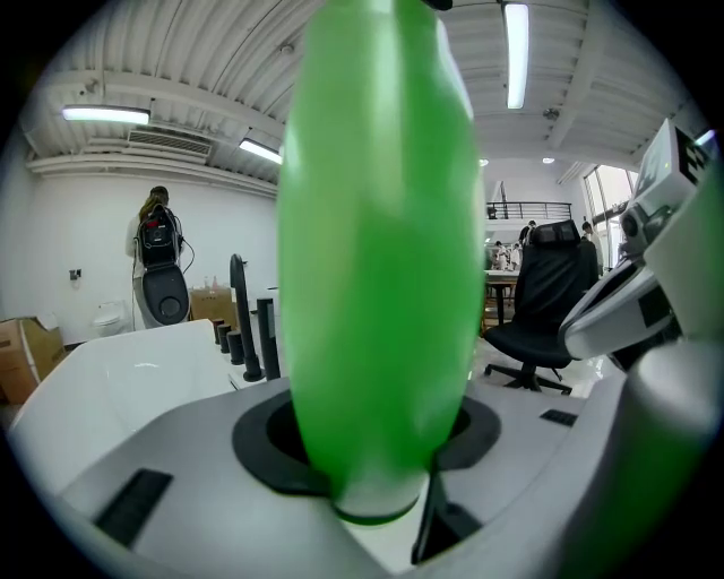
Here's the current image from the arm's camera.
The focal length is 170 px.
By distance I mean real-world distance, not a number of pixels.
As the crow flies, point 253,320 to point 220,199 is 2.3m.
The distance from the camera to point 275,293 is 3.0m.
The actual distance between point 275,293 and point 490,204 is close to 9.1m.
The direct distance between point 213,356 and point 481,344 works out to 2.2m.
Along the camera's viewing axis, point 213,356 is 0.4m out.
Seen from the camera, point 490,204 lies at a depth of 6.3m.
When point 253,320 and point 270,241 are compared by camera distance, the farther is point 270,241.
